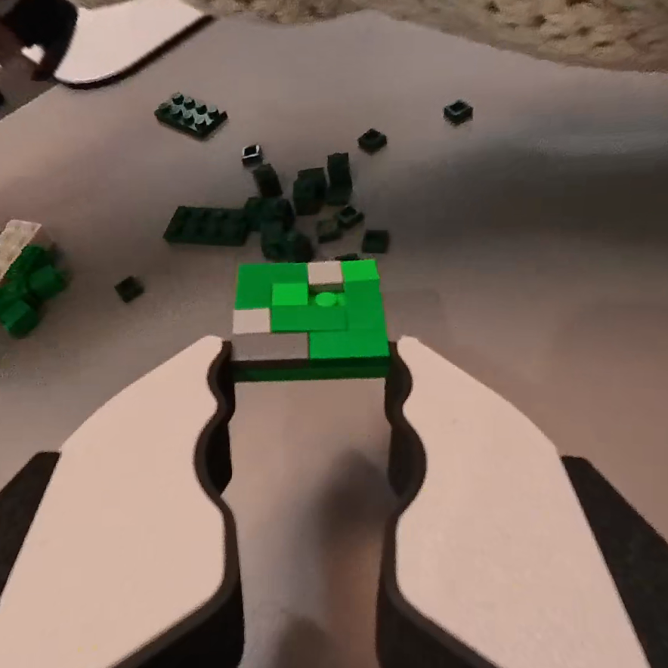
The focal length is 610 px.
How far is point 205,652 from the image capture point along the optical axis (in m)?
0.067

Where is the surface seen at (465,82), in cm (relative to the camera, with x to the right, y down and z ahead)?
(5.1, -9.9, 25.8)

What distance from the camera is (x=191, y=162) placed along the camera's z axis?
0.260m

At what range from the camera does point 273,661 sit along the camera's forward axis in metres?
0.141

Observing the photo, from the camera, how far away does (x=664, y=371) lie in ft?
0.556

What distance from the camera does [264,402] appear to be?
18.5cm

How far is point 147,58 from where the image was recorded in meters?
0.315

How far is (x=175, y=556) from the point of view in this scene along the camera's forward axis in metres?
0.073

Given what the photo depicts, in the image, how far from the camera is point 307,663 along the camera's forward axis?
139mm

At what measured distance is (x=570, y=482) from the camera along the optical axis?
0.089 meters
